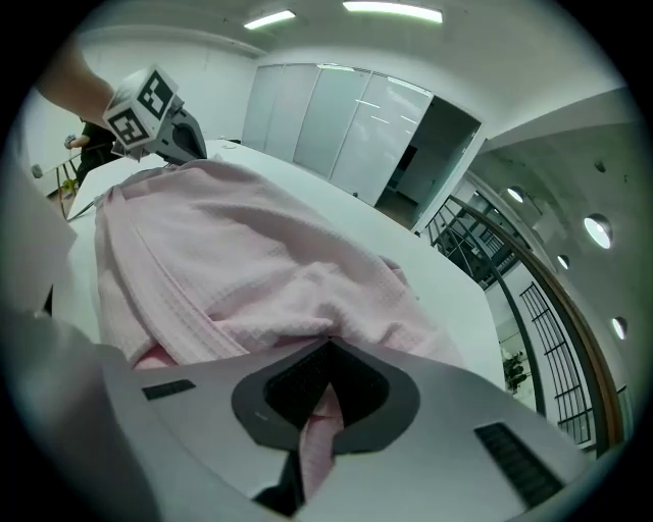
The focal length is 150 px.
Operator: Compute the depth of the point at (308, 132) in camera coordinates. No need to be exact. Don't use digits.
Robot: two hundred sixty-six centimetres
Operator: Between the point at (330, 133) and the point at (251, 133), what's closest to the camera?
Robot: the point at (330, 133)
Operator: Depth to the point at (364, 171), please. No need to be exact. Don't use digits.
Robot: two hundred seventy-eight centimetres
